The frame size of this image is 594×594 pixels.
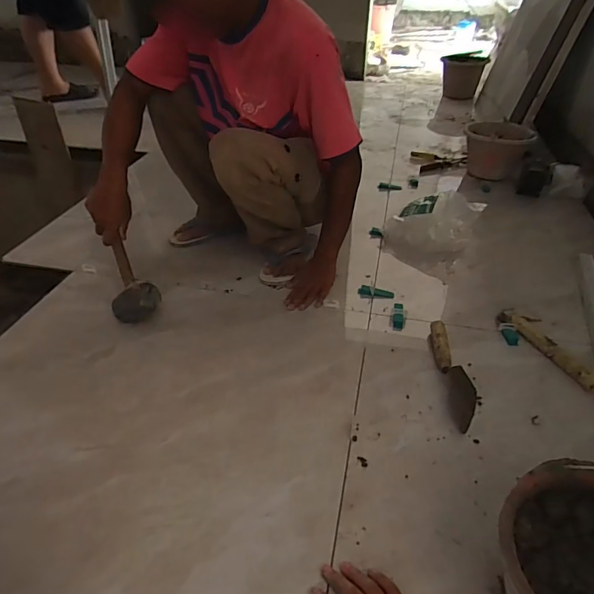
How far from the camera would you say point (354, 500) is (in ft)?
2.217

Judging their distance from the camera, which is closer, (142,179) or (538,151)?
(538,151)

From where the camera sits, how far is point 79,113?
2.304 m

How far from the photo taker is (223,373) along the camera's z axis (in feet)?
2.887

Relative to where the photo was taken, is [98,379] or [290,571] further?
[98,379]

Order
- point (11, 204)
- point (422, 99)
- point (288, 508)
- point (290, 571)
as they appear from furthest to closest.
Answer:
point (422, 99)
point (11, 204)
point (288, 508)
point (290, 571)

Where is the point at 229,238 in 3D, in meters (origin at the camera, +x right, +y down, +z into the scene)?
(-0.189, -0.166, 1.226)

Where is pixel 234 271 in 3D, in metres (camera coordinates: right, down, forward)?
(-0.163, -0.068, 1.134)

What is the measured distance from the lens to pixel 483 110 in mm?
1999

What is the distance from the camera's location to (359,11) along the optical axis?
96.95 inches

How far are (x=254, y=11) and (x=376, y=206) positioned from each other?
756 mm

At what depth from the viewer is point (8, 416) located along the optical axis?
0.802m

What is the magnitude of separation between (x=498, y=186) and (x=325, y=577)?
1.462 meters

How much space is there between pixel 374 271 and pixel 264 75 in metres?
0.547

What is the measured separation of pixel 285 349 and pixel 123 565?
48.0 centimetres

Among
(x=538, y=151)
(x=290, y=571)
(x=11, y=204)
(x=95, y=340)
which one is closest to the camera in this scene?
(x=290, y=571)

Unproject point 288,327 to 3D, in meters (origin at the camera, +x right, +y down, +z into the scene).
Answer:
(-0.018, 0.068, 0.988)

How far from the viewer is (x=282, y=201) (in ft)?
3.172

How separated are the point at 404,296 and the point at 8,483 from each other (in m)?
0.879

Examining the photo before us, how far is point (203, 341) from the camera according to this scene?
0.935m

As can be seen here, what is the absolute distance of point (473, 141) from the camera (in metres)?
1.586

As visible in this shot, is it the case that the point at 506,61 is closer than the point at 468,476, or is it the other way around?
the point at 468,476

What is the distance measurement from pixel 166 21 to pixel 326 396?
0.880 meters
